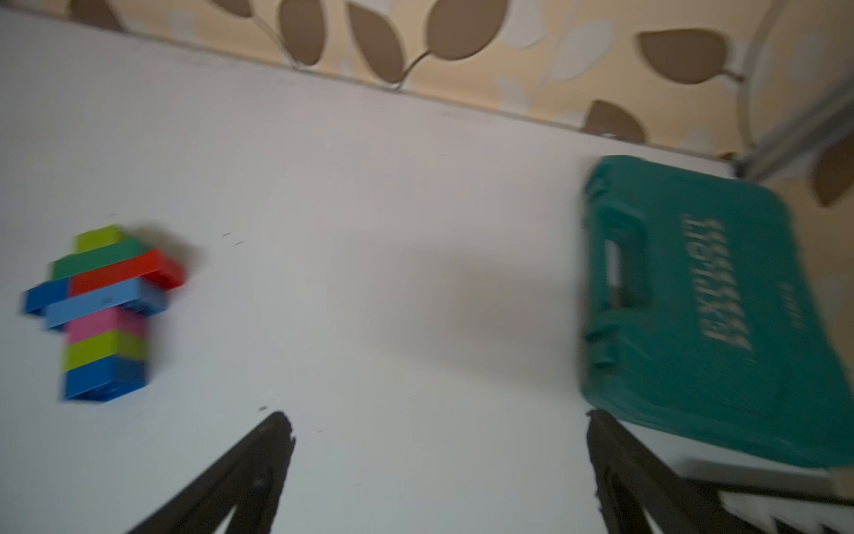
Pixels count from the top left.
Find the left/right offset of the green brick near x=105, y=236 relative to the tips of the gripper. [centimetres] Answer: Left 29.4 centimetres.
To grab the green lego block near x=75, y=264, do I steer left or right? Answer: Left.
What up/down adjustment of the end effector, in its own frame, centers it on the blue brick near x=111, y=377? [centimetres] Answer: Down 8.1 centimetres.
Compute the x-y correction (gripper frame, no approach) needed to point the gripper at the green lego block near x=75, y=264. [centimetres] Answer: Left 30.4 centimetres; down 2.6 centimetres.
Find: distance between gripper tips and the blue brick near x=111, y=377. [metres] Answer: 0.270 metres.
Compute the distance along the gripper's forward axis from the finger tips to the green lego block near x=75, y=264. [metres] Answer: 0.162 metres.
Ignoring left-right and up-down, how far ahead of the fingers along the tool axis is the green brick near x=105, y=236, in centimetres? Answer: 18.5 centimetres.
